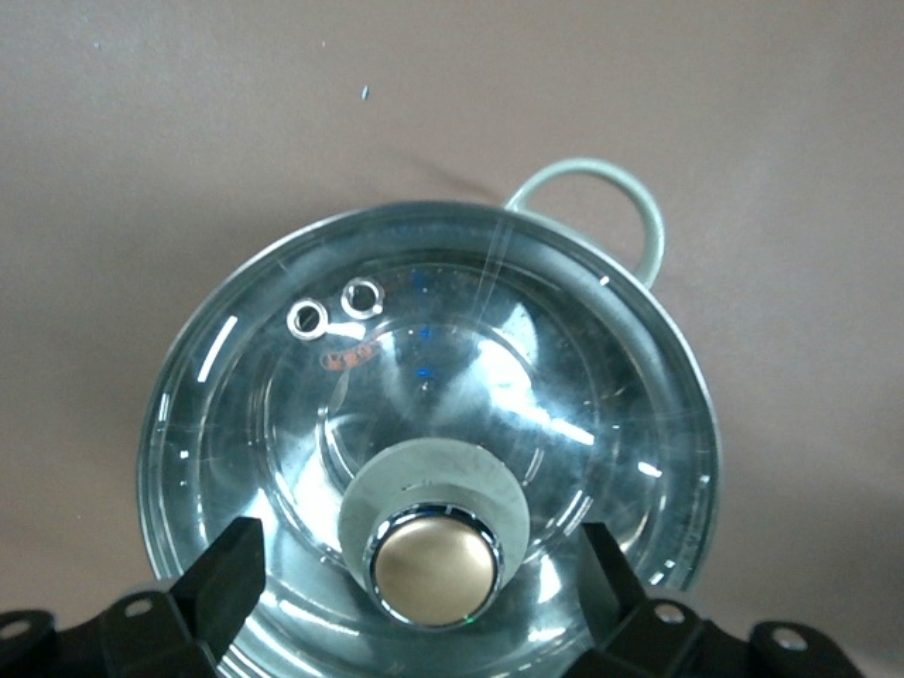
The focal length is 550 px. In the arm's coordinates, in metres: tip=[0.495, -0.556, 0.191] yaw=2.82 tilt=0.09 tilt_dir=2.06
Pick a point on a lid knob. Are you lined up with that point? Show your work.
Lid knob: at (434, 565)
Going straight down, the gripper lands at: (422, 552)
Offset right in the image ≈ 0.003 m
Offset up in the image ≈ -0.004 m
Image right, in the arm's axes = (cos(yaw), sin(yaw)) = (cos(2.82), sin(2.82)) = (-0.949, 0.316)
Image up, in the arm's axes = (-sin(yaw), cos(yaw)) = (-0.316, -0.949)
Move = offset right × image right + offset up × image up = 0.003 × (-0.949, 0.316) + (-0.004) × (-0.316, -0.949) = (-0.002, 0.005) m
Goal = tip + move = (0.495, -0.556) + (-0.002, 0.005) = (0.493, -0.551) m
Distance to move = √((-0.002)² + 0.005²) = 0.005 m
Lined up (within 0.02 m)? 0.005 < 0.02, so yes
